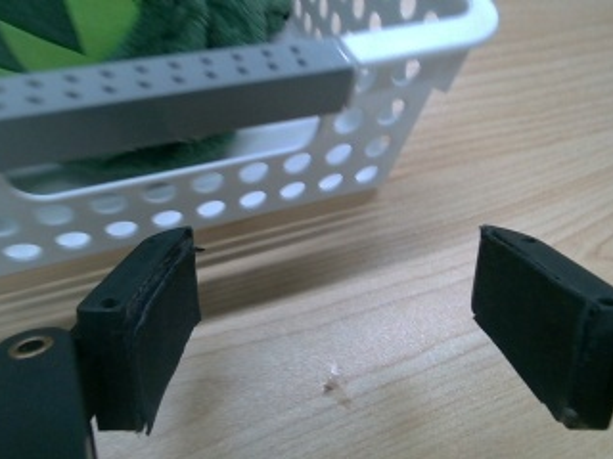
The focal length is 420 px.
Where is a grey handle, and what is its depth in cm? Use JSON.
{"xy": [35, 119], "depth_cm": 7.3}
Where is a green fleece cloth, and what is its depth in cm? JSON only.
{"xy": [29, 33], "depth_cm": 10.2}
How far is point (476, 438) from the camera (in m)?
0.12
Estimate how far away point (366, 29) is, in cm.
15.6
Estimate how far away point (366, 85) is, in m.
0.10
